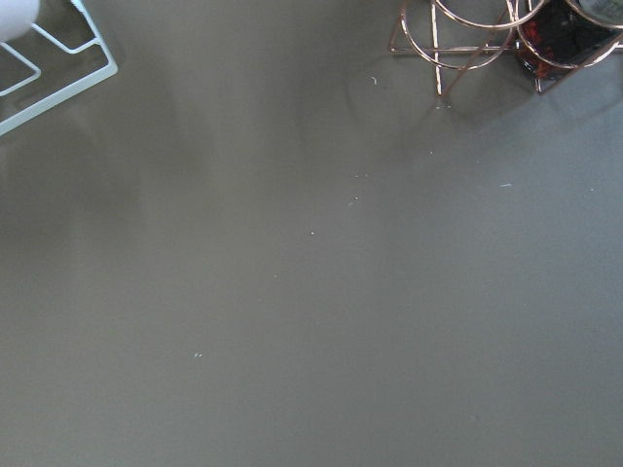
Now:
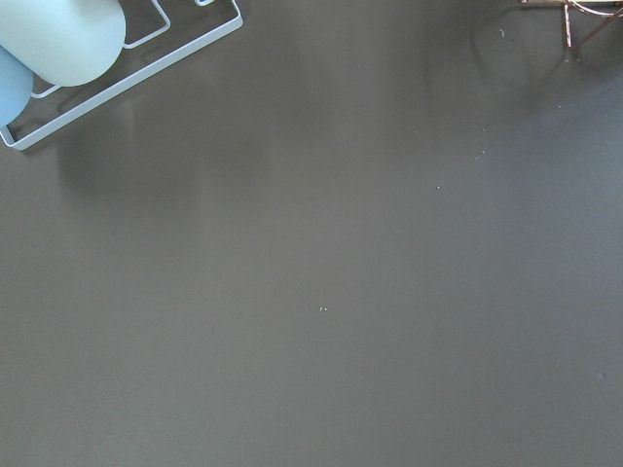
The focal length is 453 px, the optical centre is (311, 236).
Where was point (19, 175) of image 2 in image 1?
out of view
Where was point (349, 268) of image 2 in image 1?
[224, 315]
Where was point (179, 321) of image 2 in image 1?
[50, 372]
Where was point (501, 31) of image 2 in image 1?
[374, 79]
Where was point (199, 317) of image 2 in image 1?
[70, 368]
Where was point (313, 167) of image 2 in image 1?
[188, 214]
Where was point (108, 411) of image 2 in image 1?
out of view
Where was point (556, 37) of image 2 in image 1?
[427, 84]
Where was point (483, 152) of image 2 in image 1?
[356, 198]
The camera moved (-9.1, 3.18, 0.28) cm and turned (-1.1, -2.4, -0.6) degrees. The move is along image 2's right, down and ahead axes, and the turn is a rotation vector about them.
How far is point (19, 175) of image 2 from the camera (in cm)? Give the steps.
Same point in image 1: out of view, so can't triangulate
Depth by eye ≈ 39.3 cm
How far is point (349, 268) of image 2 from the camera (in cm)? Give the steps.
Same point in image 1: (224, 315)
Lens distortion: small
With the camera's turn undone = (224, 315) rotated by (1.1, 2.4, 0.6) degrees = (243, 305)
Shift in x = 243 - 349 = -106 px
Pixels from centre = 243 - 311 = -68 px
Depth = (focal length · move right - pixels from centre · move ahead) / shift = (453 · (-9.1) - (-68) · 0.28) / (-106) = (-4122.3 - (-19.04)) / (-106) = -4103.26 / (-106) = 38.7 cm
